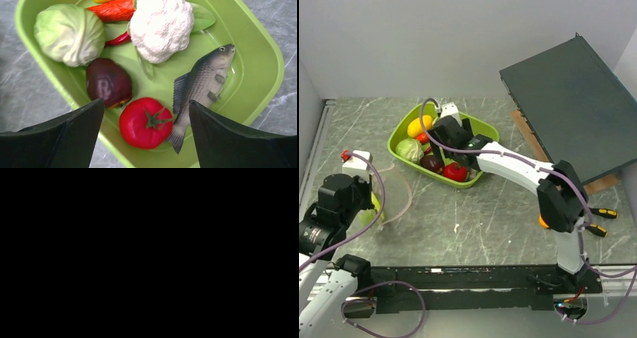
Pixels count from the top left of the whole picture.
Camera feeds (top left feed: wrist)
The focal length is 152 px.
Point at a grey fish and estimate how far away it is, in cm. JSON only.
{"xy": [203, 85], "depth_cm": 25.1}
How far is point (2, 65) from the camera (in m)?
0.290
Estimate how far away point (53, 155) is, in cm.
7.3
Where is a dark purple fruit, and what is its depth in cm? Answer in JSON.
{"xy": [106, 82], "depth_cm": 22.0}
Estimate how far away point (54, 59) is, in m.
0.220
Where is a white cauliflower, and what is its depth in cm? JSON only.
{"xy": [161, 26], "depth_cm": 20.1}
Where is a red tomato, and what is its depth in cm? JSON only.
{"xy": [145, 122], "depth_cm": 21.7}
